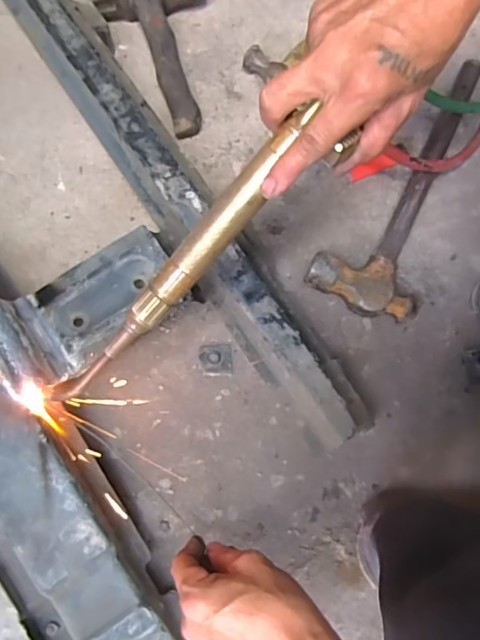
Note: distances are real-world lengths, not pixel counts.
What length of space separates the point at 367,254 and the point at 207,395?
246 millimetres

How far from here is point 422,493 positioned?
518 mm

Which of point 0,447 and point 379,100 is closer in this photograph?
point 379,100

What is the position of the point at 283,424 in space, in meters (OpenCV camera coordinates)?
(0.046, 0.109, 0.543)

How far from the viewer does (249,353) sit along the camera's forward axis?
1.697 feet

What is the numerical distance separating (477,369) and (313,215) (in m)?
0.245

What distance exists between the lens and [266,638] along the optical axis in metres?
0.341

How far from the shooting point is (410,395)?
21.90 inches

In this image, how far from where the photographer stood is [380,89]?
1.007 ft

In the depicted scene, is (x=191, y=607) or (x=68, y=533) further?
(x=68, y=533)

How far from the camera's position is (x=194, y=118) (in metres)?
0.644

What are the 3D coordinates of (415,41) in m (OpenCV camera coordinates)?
(0.096, -0.151, 0.304)

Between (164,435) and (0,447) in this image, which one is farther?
(164,435)

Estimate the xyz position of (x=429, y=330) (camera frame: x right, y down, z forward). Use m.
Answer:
(0.207, 0.012, 0.586)

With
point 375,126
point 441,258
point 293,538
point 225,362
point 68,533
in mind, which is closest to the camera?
point 375,126

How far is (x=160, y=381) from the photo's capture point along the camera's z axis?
553 mm

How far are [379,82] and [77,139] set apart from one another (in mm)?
454

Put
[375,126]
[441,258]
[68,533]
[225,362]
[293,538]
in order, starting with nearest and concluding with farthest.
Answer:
[375,126], [68,533], [293,538], [225,362], [441,258]

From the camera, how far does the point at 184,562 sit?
0.391 m

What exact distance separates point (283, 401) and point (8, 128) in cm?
47.5

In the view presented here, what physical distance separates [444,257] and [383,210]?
8.9cm

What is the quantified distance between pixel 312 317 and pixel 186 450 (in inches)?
7.79

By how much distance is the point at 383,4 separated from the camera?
0.306 metres
